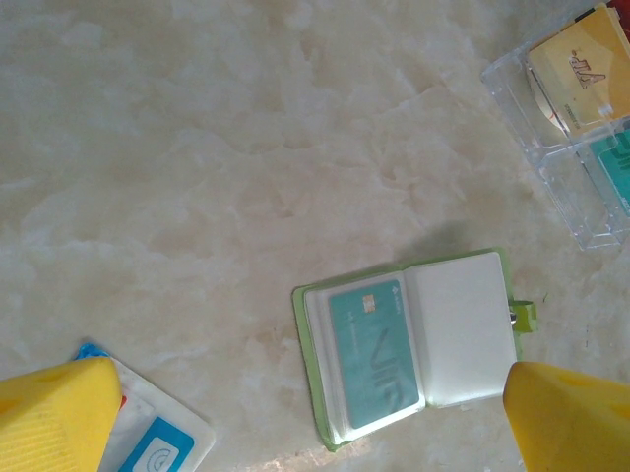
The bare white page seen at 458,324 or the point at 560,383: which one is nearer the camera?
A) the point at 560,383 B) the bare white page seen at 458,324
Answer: A) the point at 560,383
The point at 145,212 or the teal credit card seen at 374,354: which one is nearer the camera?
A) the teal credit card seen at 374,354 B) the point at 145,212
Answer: B) the point at 145,212
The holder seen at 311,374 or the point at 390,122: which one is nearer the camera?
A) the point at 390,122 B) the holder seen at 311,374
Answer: B) the holder seen at 311,374
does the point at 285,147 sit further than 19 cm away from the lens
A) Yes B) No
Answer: A) Yes
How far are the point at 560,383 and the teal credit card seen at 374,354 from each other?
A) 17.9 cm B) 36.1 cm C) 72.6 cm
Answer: A) 17.9 cm
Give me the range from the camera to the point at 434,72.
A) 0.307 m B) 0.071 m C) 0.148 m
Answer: A) 0.307 m
